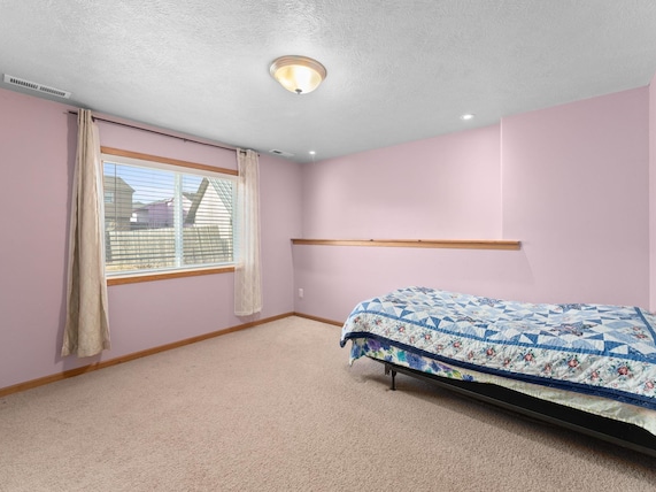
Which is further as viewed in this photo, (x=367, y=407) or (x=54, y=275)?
(x=54, y=275)

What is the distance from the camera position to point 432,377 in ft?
8.03

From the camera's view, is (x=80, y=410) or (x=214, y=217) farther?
(x=214, y=217)

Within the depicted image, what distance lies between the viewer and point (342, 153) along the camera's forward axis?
14.5 ft

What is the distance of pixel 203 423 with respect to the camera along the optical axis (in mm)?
2287

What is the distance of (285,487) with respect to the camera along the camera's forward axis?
1734mm

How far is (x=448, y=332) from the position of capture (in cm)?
235

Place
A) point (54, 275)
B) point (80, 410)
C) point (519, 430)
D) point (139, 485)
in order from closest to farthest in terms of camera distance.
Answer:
point (139, 485) < point (519, 430) < point (80, 410) < point (54, 275)

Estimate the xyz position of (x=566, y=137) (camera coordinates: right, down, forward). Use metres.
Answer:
(1.97, -0.90, 2.76)

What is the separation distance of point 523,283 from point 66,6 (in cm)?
365

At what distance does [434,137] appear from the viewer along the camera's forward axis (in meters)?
3.67

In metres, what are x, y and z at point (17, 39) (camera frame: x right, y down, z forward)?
(-1.78, -1.18, 2.05)

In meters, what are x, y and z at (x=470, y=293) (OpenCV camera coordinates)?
(1.42, 0.47, 3.38)

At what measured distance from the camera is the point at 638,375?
1.67 meters

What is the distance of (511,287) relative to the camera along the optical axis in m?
3.10

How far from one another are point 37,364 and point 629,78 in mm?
4980

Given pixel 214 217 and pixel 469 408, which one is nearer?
pixel 469 408

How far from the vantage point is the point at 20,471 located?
1908mm

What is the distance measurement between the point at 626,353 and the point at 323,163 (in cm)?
386

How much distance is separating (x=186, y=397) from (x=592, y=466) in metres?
2.62

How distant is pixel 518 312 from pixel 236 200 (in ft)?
10.7

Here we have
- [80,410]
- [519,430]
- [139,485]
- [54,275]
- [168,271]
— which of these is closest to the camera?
[139,485]

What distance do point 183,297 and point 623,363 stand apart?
12.2 feet
